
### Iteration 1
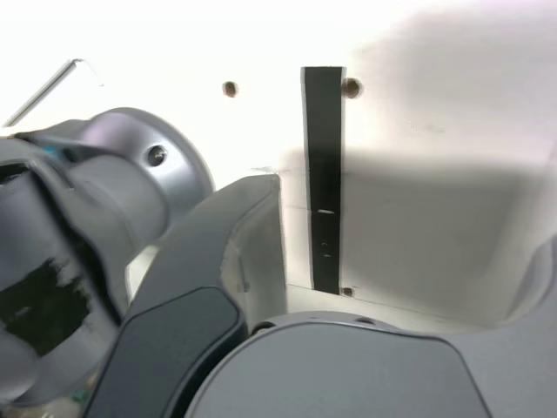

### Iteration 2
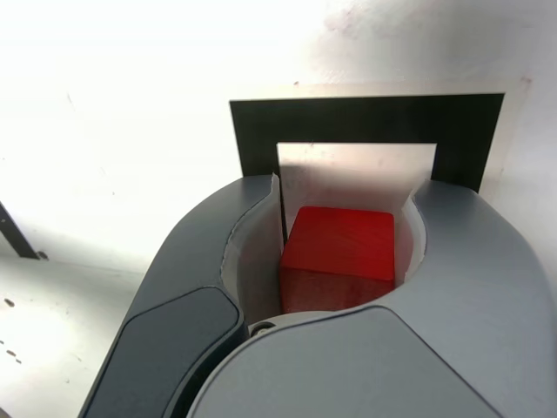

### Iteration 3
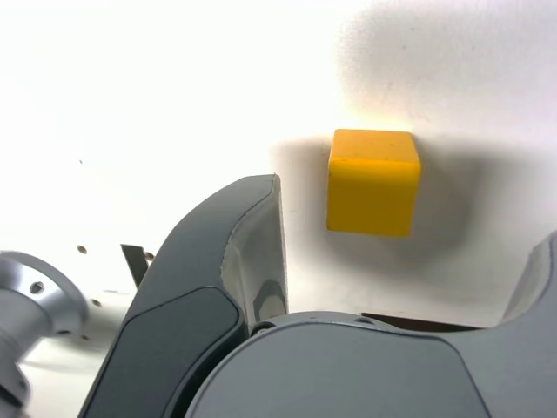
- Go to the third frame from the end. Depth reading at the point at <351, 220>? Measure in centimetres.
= 20.0
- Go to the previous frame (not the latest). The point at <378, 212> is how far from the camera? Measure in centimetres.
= 13.8
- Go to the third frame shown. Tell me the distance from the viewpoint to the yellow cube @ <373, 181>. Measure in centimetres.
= 15.3
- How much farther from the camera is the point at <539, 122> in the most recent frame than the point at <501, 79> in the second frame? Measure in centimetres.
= 5.5
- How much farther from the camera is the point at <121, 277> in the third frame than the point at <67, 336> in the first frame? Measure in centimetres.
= 13.6
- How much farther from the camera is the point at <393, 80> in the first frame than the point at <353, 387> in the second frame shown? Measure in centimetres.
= 10.1
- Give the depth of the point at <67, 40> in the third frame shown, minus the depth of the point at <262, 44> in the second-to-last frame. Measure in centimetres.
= 6.9
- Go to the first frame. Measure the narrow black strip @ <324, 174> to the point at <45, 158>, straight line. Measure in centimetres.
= 13.6
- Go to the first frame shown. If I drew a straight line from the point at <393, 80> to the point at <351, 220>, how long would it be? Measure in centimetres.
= 8.1
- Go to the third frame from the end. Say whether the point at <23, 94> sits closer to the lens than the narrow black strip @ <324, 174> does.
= no
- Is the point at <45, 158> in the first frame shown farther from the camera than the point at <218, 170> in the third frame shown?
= no
